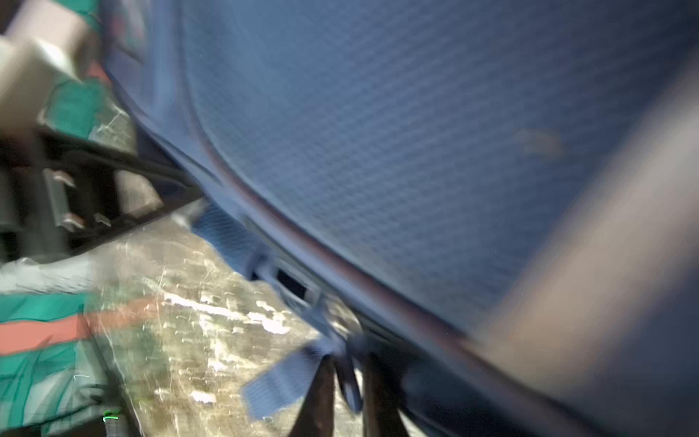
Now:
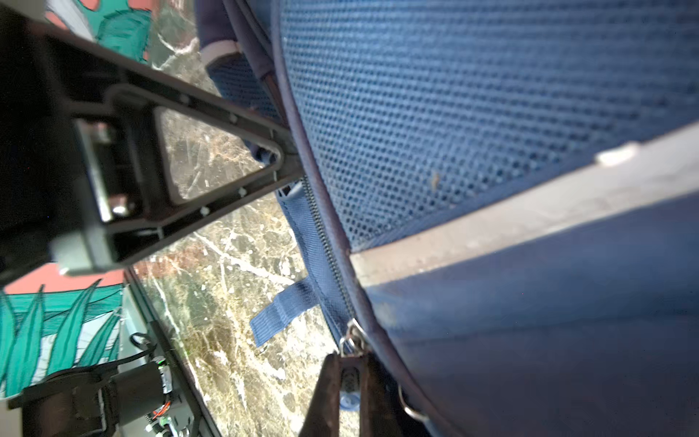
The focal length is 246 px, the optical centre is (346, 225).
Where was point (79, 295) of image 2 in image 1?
[26, 356]
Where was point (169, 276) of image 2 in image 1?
[116, 321]
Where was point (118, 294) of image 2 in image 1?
[70, 350]
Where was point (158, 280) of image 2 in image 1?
[106, 328]
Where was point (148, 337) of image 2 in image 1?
[99, 388]
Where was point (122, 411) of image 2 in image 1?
out of view
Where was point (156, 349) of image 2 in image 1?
[102, 399]
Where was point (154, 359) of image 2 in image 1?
[99, 410]
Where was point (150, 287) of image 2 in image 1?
[100, 336]
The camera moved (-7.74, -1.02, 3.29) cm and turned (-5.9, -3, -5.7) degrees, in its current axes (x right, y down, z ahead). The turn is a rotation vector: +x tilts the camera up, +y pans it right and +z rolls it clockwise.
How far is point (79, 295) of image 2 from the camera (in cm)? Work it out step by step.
Same point in image 1: (26, 356)
Lens distortion: small, but non-square pixels can throw off triangulation
Depth by eye ≈ 51.5 cm
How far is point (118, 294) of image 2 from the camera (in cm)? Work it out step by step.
Same point in image 1: (70, 350)
Lens distortion: small, but non-square pixels can throw off triangulation
Depth by eye ≈ 56.7 cm
